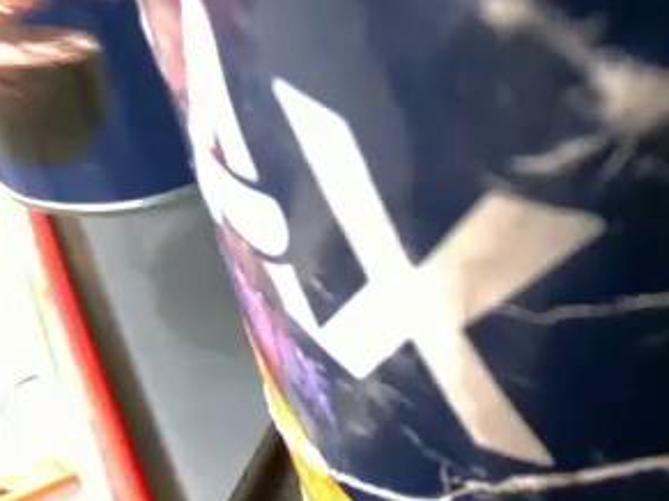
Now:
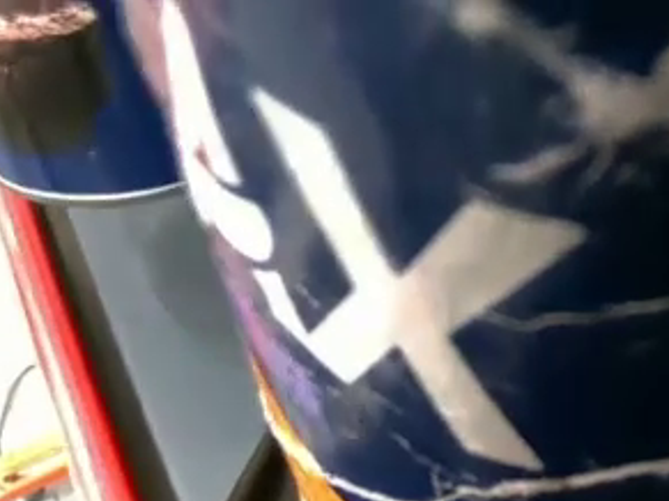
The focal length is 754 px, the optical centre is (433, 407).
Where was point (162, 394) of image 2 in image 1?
[170, 402]
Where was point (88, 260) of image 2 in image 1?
[102, 278]
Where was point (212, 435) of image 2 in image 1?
[217, 441]
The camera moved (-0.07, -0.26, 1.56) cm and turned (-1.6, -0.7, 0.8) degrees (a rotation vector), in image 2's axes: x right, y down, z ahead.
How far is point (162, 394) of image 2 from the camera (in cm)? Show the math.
Match in image 1: (170, 402)
Lens distortion: small
Without the rotation = (170, 402) rotated by (1.6, 0.7, -0.8) degrees = (180, 385)
Parallax in x = 180 - 162 = 18 px
Pixels from centre = 180 - 433 = -253 px
Depth = (focal length * move right - pixels from centre * move ahead) / parallax = (754 * (-0.07) - (-253) * 1.56) / 18 = (-52.78 - (-394.68)) / 18 = 341.9 / 18 = 19.0 cm
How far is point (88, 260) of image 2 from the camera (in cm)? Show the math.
Match in image 1: (102, 278)
Lens distortion: small
Without the rotation = (102, 278) rotated by (1.6, 0.7, -0.8) degrees = (109, 262)
Parallax in x = 109 - 88 = 21 px
Pixels from centre = 109 - 433 = -324 px
Depth = (focal length * move right - pixels from centre * move ahead) / parallax = (754 * (-0.07) - (-324) * 1.56) / 21 = (-52.78 - (-505.44)) / 21 = 452.66 / 21 = 21.6 cm
